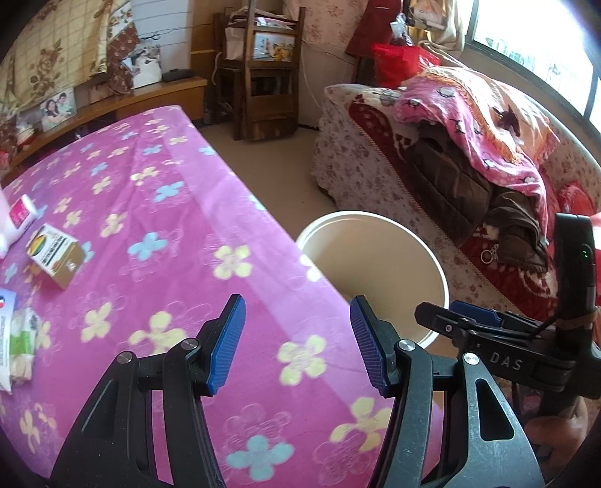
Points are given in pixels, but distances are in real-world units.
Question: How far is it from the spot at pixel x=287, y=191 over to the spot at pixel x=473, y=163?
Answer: ~30.0 inches

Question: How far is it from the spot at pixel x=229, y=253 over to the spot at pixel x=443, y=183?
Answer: ~20.6 inches

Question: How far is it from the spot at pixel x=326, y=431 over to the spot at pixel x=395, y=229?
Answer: ~14.5 inches

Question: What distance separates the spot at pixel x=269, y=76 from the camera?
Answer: ~43.5 inches

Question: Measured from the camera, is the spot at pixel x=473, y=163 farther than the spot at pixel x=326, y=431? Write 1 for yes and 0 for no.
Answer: 1

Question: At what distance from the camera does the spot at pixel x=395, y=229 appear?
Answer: ~16.1 inches

